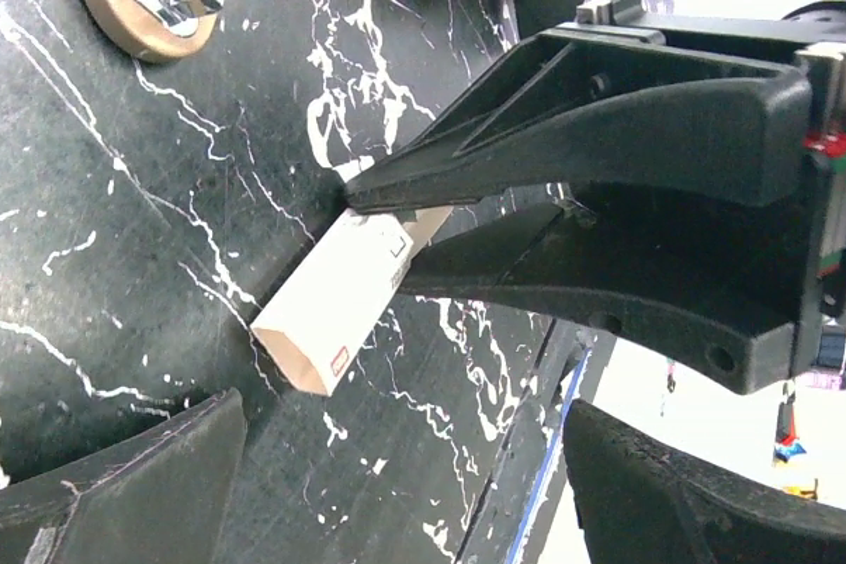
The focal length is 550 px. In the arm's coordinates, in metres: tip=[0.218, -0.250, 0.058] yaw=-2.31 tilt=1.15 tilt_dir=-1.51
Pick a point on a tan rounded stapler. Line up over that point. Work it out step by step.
Tan rounded stapler: pixel (159, 31)
Going straight down, the gripper lands at: (315, 395)
Gap right in the picture ≈ -0.044 m
Gap up in the picture ≈ 0.088 m
Picture right, in the arm's axes = (cos(yaw), sin(yaw)) = (cos(-2.31), sin(-2.31)) = (-0.674, -0.739)
Picture up, in the arm's axes = (-sin(yaw), cos(yaw)) = (0.739, -0.674)
Move = gap right × picture right + gap up × picture up = -0.044 × (-0.674, -0.739) + 0.088 × (0.739, -0.674) = (0.095, -0.027) m
New position = tip + move = (0.218, -0.250) + (0.095, -0.027) = (0.313, -0.277) m
Distance to move = √(0.095² + (-0.027)²) = 0.099 m
Lined up before the move (within 0.02 m)? 0.099 ≥ 0.02, so no
